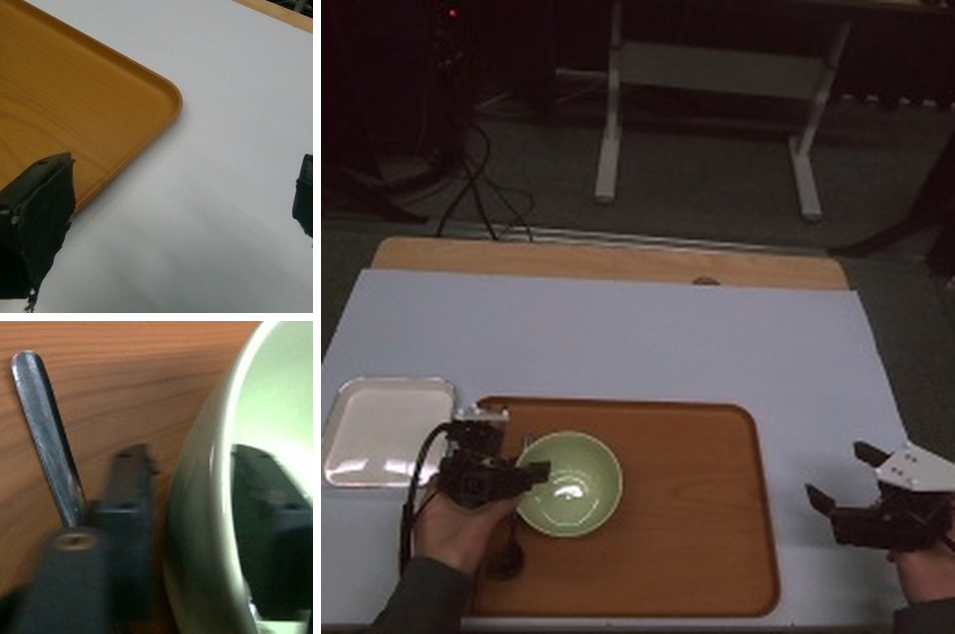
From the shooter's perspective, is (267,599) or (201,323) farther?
(201,323)

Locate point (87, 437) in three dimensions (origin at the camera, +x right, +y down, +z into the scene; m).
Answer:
(-0.022, -0.013, 0.126)

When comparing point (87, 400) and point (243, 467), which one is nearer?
point (243, 467)

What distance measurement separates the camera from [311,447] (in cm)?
15.2

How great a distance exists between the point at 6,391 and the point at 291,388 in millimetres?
88

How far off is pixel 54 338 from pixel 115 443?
0.134 ft

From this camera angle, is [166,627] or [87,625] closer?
[87,625]

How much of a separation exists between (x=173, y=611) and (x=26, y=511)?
1.95 inches

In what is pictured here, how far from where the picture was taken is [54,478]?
4.65 inches

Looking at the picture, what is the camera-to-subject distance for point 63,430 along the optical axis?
0.123 metres

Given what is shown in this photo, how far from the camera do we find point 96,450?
12.7 centimetres

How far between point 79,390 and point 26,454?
0.094ft

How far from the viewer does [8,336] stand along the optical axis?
0.125 meters

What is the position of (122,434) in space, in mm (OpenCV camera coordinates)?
(-11, -14, 132)

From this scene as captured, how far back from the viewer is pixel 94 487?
0.123 m

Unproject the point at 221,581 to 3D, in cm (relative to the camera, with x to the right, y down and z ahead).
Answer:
(1.1, 1.8, 6.9)

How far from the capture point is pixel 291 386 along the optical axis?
4.93 inches

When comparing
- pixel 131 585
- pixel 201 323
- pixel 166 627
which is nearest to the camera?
pixel 131 585

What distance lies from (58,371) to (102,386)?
0.015 metres

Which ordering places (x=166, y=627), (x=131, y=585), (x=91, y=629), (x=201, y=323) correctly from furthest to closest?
(x=201, y=323) > (x=166, y=627) > (x=131, y=585) > (x=91, y=629)

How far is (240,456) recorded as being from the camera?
9.4 cm

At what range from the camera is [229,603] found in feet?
0.225

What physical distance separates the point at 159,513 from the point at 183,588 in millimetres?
30
